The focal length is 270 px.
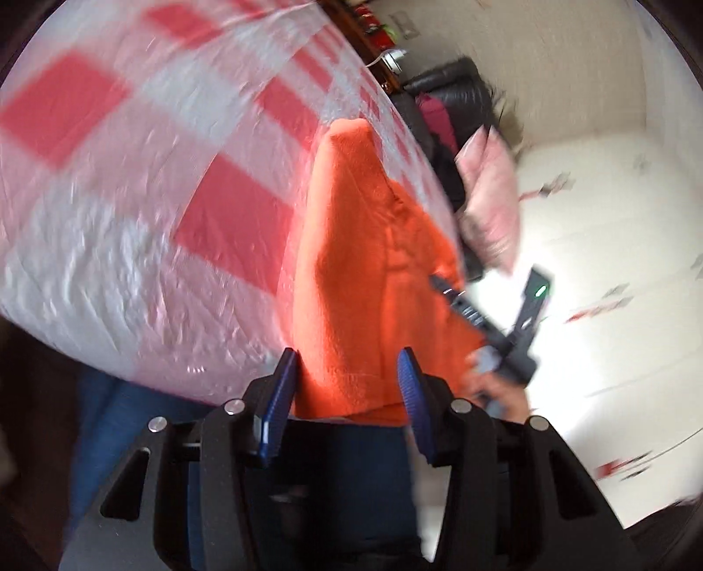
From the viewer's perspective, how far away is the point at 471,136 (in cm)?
106.1

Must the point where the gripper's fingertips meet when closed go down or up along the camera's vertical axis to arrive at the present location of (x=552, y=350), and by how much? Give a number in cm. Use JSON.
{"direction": "down", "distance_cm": 23.7}

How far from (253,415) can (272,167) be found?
5.79 inches

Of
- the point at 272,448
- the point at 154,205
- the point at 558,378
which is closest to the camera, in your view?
the point at 272,448

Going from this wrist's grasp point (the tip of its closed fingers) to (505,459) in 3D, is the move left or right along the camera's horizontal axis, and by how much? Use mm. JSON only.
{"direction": "right", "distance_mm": 49}

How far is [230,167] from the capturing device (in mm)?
130

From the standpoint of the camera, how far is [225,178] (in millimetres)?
127

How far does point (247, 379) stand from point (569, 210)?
5.581ft

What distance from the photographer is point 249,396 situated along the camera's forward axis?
0.275 feet

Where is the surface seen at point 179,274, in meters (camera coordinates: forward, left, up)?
(0.100, 0.073, 0.006)

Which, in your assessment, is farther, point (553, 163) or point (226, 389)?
point (553, 163)

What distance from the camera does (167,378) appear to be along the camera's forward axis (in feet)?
0.285

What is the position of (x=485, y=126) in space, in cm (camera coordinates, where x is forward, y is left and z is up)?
(102.0, -65.3, 78.9)

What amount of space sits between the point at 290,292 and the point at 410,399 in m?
0.092

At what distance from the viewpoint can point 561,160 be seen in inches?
48.88

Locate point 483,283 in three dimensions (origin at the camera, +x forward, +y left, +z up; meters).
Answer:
(1.269, -0.677, 0.029)

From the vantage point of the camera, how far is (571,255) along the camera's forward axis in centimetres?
103.9

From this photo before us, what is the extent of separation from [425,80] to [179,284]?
1396mm

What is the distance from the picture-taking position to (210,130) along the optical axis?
4.71 inches

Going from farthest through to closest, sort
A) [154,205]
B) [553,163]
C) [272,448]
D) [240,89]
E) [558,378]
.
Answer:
[553,163] > [558,378] > [240,89] > [154,205] > [272,448]

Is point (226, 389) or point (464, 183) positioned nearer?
point (226, 389)

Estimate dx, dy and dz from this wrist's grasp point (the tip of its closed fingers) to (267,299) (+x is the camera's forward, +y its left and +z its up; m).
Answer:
(0.010, 0.045, 0.030)

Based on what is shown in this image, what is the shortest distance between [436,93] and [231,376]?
4.557 ft

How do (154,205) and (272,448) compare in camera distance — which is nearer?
(272,448)

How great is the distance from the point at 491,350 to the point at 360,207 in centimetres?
19.2

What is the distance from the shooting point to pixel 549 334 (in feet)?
3.195

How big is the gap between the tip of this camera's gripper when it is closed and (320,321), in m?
0.024
